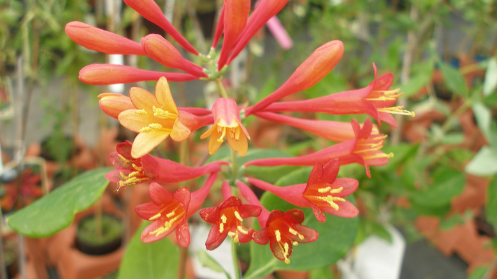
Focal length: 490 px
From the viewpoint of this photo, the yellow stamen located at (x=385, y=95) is 0.169 m away.
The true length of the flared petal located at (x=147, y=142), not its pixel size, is 0.012 m.
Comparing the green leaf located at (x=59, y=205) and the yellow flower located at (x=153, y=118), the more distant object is the green leaf.
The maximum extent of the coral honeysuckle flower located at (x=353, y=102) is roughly 0.050 m.
